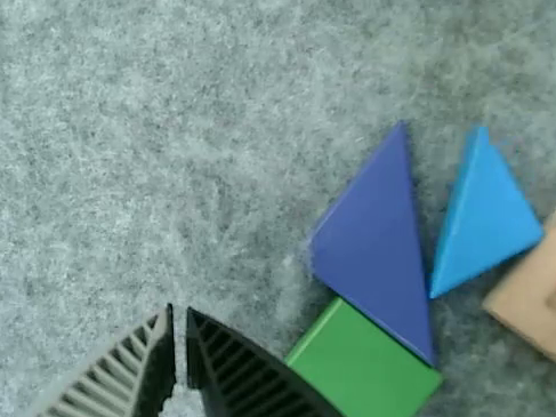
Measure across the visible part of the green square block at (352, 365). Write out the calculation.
Physical size ≈ 3.5 cm
Endpoints: (309, 329), (413, 415)
Size in pixels = √((413 - 309)² + (415 - 329)²) = 135 px
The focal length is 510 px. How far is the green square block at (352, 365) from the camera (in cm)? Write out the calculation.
Depth = focal length × physical size / size in pixels = 510 × 3.5 / 135 = 13.2 cm
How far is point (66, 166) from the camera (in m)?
0.155
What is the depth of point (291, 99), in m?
0.149
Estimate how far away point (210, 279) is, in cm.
15.2
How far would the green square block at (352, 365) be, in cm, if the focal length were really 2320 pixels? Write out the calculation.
Depth = focal length × physical size / size in pixels = 2320 × 3.5 / 135 = 60.1 cm
